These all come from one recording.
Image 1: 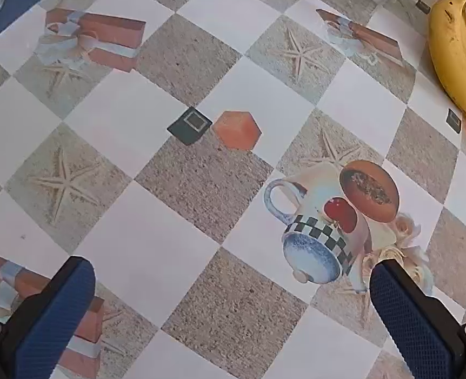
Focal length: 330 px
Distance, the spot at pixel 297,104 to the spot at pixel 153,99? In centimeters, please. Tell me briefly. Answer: Looks like 10.2 centimetres.
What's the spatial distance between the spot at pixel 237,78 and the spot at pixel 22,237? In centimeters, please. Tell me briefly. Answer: Just about 18.2 centimetres.
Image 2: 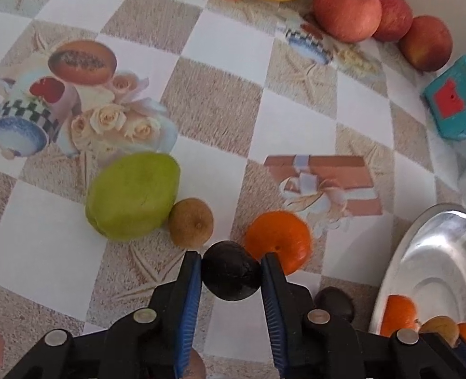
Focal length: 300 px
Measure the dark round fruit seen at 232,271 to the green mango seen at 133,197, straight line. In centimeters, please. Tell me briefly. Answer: Approximately 5.4 centimetres.
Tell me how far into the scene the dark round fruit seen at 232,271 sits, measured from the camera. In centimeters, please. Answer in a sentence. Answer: The depth is 11.6 centimetres.
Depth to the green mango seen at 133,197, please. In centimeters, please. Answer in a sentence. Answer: Its depth is about 12.9 centimetres.
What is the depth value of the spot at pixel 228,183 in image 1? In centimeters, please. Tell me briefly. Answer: Estimated at 20.8 centimetres.
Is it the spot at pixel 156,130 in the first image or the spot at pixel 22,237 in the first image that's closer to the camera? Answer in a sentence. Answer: It looks like the spot at pixel 22,237 in the first image is nearer.
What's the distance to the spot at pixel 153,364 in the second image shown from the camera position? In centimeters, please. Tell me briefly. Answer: Looks like 6.5 centimetres.
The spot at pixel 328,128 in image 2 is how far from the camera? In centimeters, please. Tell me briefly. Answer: 22.3 centimetres from the camera.
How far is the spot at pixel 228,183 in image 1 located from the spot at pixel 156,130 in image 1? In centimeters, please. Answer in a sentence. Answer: My estimate is 5.8 centimetres.
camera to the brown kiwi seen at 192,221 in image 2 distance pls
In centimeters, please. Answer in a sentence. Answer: That's 14.7 centimetres.
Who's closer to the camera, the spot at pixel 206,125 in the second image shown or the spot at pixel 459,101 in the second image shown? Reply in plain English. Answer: Looks like the spot at pixel 206,125 in the second image shown.
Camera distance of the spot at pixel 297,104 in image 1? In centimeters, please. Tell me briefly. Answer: 23.3 centimetres or so.
